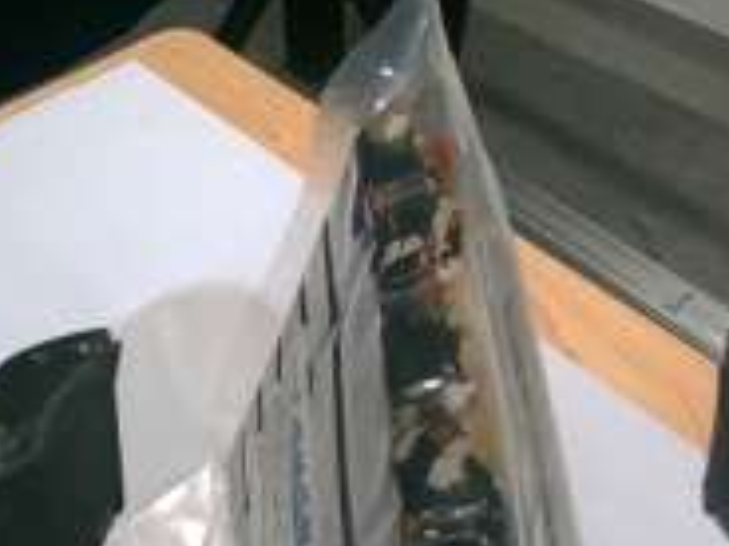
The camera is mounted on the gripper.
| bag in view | yes |
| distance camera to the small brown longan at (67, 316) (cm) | not in view |
